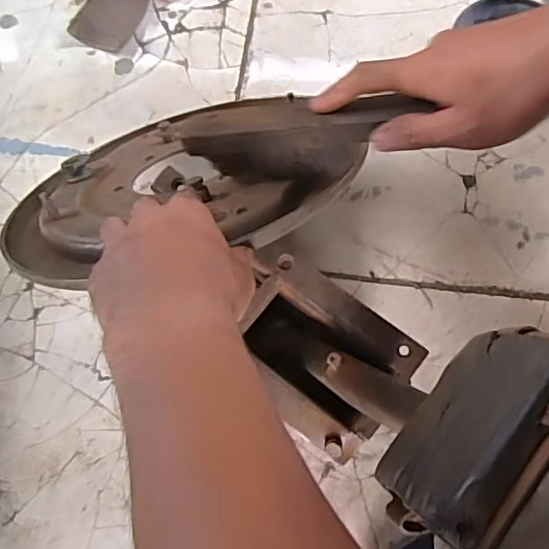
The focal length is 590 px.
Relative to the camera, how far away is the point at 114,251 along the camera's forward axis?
0.976ft

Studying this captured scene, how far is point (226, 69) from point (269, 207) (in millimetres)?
314

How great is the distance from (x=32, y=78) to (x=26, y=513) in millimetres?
449

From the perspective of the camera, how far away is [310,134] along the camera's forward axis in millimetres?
381

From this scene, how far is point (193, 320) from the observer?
21.5 cm

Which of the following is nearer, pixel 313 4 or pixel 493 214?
pixel 493 214

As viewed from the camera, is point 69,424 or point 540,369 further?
point 69,424

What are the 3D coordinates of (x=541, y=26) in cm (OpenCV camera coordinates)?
(13.4, -12.5, 28.7)

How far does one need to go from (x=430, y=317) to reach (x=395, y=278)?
51 millimetres

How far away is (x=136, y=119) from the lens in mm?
637

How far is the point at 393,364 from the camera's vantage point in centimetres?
40.8

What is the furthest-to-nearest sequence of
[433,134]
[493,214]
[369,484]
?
[493,214]
[369,484]
[433,134]

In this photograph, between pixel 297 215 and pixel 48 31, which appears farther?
pixel 48 31

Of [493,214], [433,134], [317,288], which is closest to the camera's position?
[433,134]

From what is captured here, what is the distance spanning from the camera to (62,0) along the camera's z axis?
0.693m

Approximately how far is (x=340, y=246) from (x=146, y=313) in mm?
370

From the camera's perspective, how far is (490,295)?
0.547 m

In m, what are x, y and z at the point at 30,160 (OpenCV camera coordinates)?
(-0.255, -0.119, 0.636)

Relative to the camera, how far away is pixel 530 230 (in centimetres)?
56.8

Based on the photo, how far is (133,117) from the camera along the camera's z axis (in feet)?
2.095

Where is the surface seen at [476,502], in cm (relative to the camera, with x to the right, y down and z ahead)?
(6.9, 7.8, 19.4)

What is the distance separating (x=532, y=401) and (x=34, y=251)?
0.372 m

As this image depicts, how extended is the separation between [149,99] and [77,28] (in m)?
0.125
